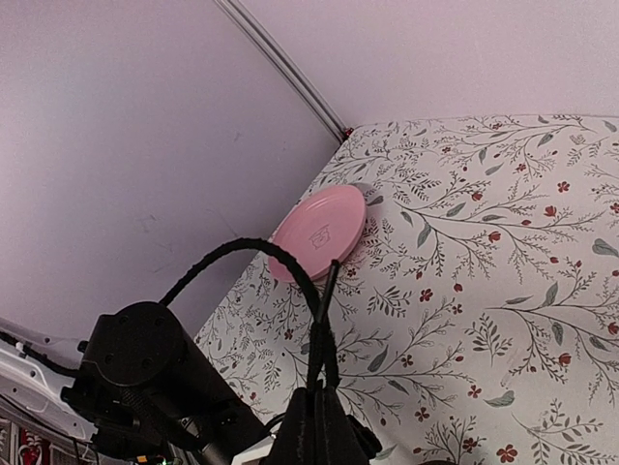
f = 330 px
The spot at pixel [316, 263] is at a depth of 51 centimetres.
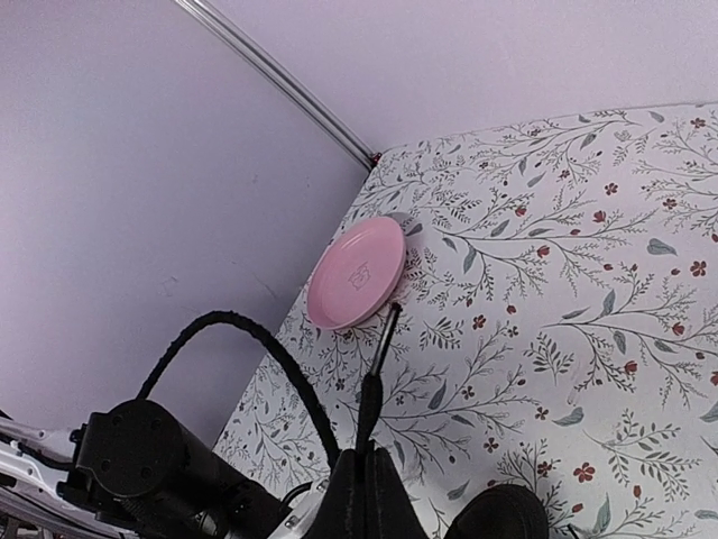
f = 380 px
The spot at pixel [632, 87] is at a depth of 36 centimetres.
